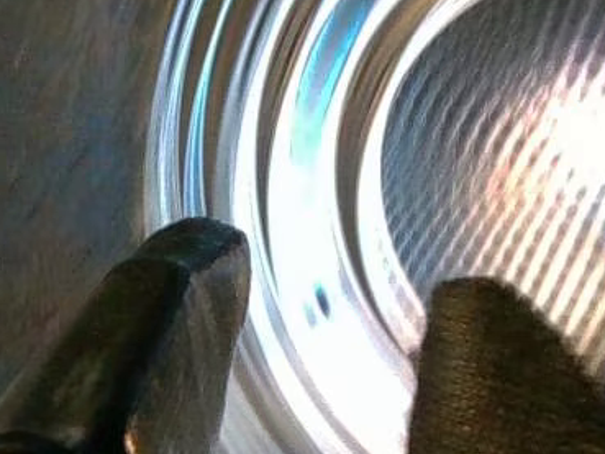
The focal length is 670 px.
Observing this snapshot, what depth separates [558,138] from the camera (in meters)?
0.41

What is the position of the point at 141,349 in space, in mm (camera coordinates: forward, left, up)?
(66, 15, -12)

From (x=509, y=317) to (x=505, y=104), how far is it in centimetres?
37.5

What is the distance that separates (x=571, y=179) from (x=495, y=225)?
57mm

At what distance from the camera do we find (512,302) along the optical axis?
8.0 cm

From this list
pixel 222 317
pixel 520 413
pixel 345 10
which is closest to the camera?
pixel 520 413

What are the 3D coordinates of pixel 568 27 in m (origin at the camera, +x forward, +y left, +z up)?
(0.402, -0.165, 0.124)

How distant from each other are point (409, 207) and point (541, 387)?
386 millimetres

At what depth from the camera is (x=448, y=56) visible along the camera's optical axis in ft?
1.42

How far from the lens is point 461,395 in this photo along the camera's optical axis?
0.07m

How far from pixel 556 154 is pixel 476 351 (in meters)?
0.38

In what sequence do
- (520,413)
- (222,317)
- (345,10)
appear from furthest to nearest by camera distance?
(345,10), (222,317), (520,413)

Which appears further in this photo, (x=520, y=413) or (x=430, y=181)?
(x=430, y=181)

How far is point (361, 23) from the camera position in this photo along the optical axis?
1.460 ft

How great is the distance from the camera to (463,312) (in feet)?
0.26

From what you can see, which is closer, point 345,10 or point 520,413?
point 520,413

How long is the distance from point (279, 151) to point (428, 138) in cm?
10.0

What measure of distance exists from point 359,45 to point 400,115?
54 millimetres

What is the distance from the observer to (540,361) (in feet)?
0.23

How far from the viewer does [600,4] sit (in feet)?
1.29

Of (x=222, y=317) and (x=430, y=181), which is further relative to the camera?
(x=430, y=181)

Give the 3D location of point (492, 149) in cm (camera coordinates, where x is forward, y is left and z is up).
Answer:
(43.0, -12.6, 5.1)

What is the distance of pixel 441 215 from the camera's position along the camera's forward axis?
445 mm
